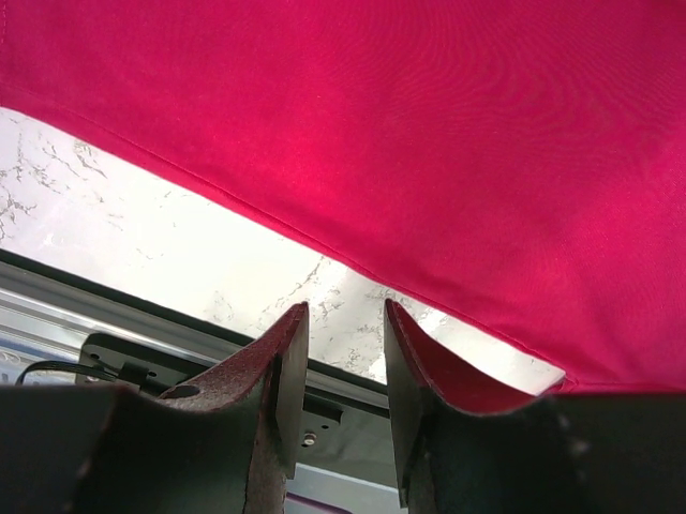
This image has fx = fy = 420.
Could you check if point column 644, row 200 is closer to the camera than 30 cm? -> Yes
Which of point column 408, row 440 and point column 119, row 109 is at the front, depth-wise? -> point column 408, row 440
Using depth, how far is point column 408, row 440 from point column 582, row 220 (cm)? No need to be exact. -> 17
distance from camera to point column 266, row 361 (cm)? No need to be exact. -> 9
Estimate depth: point column 582, row 220. In cm, please. No need to be exact. -> 21
